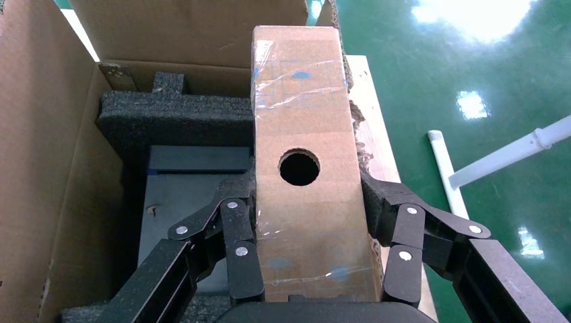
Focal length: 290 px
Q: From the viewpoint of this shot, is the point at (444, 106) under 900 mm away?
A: Nope.
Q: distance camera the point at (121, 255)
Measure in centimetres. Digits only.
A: 48.2
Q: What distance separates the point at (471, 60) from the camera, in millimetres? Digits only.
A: 1703
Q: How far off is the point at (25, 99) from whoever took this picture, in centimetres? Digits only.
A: 27.0
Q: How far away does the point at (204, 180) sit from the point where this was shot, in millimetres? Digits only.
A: 482
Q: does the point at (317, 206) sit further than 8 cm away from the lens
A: Yep.
